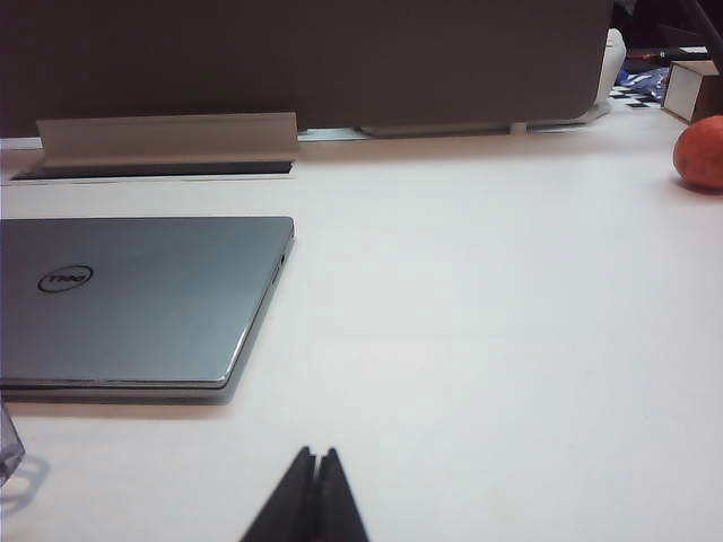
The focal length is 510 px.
How far is the surface at (573, 72) from me, looking through this camera? Measure in millimeters. Answer in a sentence. It's roughly 701mm from the lens.
What is the distance between the camera and the laptop @ (136, 299)? Measure in millimeters. Tell me briefly. Estimated at 378mm.
How far away does the cup @ (9, 449) sit from the point where this was shot? Measure in millimeters. Tell me briefly. About 240mm.
Is the small box @ (689, 88) more remote from the camera than the orange fruit @ (700, 151)? Yes
In this image, which is closer: the surface at (375, 393) or the surface at (160, 64)? Tell me briefly. The surface at (375, 393).
Let me check the distance from the small box @ (689, 88) to the orange fruit @ (700, 151). Measure in millimeters. Tell me briefly. ~296mm
depth of the surface at (399, 71)
Measure in millimeters. Tell me briefly. Close to 701mm.
Which of these is closer to the viewer: the surface at (208, 374) or the surface at (575, 150)? Answer in a sentence. It's the surface at (208, 374).
